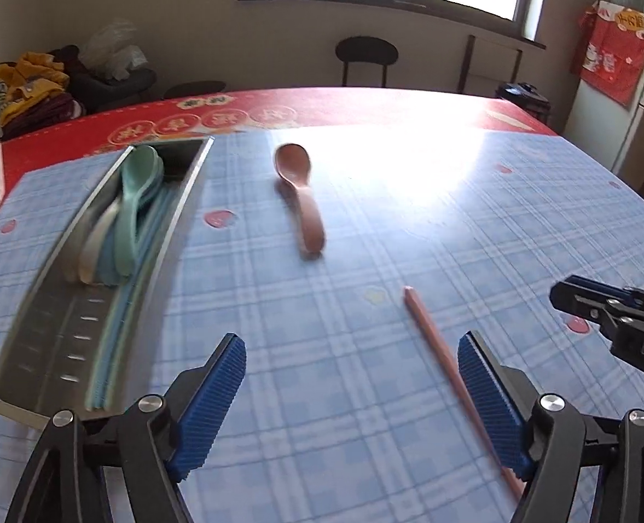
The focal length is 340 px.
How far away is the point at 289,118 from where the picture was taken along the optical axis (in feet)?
1.49

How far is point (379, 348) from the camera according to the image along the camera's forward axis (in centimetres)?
19.4

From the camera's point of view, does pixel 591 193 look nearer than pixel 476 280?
No

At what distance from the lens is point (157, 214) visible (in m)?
0.27

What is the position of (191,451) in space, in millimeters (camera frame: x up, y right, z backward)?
(-48, -33, -70)

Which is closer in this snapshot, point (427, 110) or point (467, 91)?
point (427, 110)

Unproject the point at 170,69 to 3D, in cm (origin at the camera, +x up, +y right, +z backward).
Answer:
(70.2, -58.2, -102.1)

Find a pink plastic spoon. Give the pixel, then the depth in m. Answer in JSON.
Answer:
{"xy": [301, 199], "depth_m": 0.268}

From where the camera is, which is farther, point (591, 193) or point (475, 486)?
point (591, 193)

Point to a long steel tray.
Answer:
[46, 336]

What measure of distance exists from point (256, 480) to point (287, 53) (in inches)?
52.21

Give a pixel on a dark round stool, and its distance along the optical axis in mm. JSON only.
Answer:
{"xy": [196, 89], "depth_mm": 1011}

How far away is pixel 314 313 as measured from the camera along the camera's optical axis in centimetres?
21.2

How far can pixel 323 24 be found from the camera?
1058 millimetres

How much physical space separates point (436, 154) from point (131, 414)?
417 mm

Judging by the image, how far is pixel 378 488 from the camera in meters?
0.13

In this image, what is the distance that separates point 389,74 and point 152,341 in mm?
1432

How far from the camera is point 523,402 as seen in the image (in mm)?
69

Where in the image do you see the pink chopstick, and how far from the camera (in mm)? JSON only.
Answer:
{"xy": [440, 347], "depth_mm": 189}

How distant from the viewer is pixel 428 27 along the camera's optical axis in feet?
3.74

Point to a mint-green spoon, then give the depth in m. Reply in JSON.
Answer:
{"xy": [134, 205], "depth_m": 0.236}

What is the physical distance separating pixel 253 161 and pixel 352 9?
1.12 meters
